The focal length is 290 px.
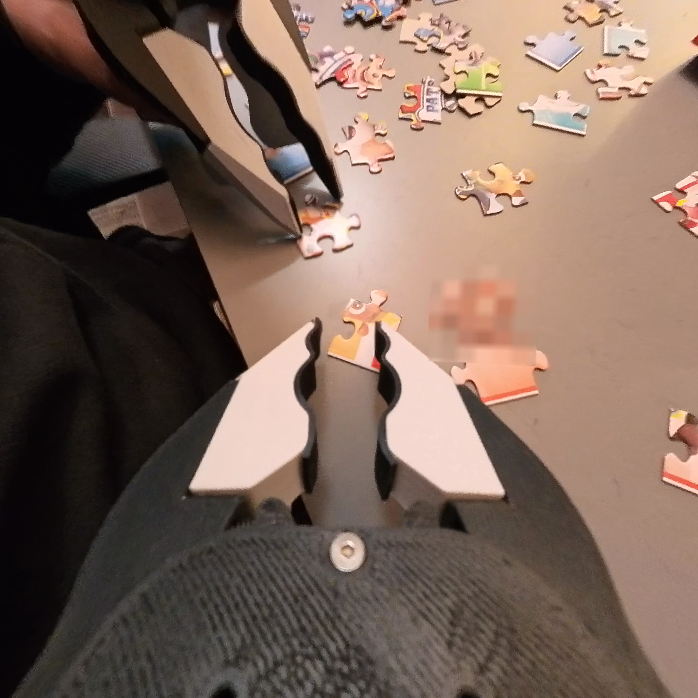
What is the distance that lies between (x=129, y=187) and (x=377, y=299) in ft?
0.859

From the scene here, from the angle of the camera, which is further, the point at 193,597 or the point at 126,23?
the point at 126,23

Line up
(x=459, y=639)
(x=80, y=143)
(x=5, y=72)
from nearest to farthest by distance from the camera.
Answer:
(x=459, y=639) < (x=5, y=72) < (x=80, y=143)

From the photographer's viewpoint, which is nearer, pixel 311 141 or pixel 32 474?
pixel 32 474

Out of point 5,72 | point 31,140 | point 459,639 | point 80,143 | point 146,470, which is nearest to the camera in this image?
point 459,639

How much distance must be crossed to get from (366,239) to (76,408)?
17.5 cm

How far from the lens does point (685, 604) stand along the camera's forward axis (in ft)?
0.427

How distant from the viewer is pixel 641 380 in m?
0.162

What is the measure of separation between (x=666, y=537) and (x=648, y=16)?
41.8 centimetres

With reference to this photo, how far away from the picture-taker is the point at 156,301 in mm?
182

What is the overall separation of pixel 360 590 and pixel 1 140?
319 mm

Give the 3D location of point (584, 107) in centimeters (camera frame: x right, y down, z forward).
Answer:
(18.1, -18.6, 22.5)

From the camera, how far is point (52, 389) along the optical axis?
119 mm

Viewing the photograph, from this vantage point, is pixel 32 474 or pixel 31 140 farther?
pixel 31 140

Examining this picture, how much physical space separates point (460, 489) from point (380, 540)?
2.3 centimetres

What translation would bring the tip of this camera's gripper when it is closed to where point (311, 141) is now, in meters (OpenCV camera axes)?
(-0.023, -0.112, 0.026)

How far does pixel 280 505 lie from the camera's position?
6.0 cm

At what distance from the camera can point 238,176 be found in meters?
0.157

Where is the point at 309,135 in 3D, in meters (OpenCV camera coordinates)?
(-0.024, -0.128, 0.175)

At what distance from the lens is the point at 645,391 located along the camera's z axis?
16.0 cm

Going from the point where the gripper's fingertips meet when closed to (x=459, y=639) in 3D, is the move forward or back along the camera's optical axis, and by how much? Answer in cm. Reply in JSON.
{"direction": "back", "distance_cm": 11.2}

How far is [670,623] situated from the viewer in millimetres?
128

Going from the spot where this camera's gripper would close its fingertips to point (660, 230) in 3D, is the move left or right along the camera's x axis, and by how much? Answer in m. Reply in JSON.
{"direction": "right", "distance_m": 0.203}

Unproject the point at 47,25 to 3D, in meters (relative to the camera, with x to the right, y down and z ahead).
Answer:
(-0.147, -0.158, 0.143)

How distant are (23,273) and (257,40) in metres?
0.160

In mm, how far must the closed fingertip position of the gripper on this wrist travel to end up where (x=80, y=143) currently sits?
322

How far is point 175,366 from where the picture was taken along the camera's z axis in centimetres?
16.2
